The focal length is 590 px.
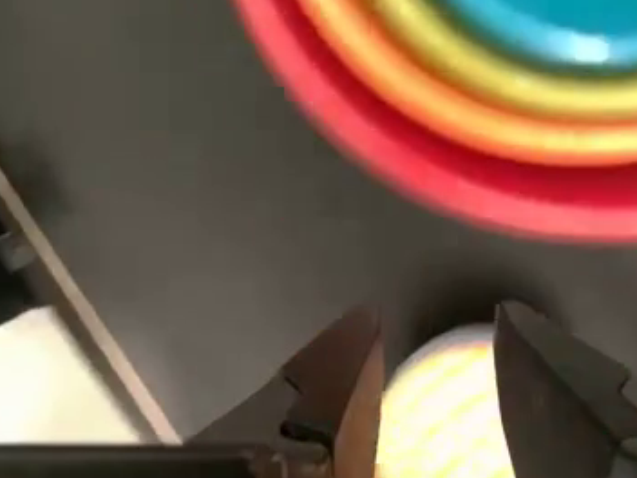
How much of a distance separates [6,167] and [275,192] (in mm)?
163

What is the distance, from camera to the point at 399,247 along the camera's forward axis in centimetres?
30.8

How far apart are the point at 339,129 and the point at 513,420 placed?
0.468 ft

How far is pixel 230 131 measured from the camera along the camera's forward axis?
12.80 inches

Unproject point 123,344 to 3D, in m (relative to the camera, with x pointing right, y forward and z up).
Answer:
(-0.121, 0.384, -0.067)

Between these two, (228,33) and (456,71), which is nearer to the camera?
(456,71)

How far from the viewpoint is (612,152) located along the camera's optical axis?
0.662 feet

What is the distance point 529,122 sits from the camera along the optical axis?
0.678 ft

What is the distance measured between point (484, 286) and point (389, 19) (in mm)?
148

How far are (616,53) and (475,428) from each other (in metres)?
0.179

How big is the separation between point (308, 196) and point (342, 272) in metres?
0.046

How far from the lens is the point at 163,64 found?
0.326 m

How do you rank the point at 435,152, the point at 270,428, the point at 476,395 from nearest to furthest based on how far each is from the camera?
the point at 270,428 < the point at 435,152 < the point at 476,395

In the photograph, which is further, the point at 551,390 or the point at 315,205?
the point at 315,205

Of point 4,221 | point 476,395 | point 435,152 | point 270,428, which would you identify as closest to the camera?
point 270,428

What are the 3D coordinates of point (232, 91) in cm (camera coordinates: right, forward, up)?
(-4.5, 31.9, 7.9)

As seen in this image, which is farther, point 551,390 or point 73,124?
point 73,124

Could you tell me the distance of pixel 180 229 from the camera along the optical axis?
353 millimetres

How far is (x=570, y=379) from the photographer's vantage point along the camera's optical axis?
0.070 metres

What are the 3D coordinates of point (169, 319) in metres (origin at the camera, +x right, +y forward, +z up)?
(-0.091, 0.372, -0.049)

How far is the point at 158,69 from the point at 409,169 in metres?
0.181

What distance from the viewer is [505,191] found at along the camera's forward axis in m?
0.203

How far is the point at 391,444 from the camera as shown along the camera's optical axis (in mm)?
292
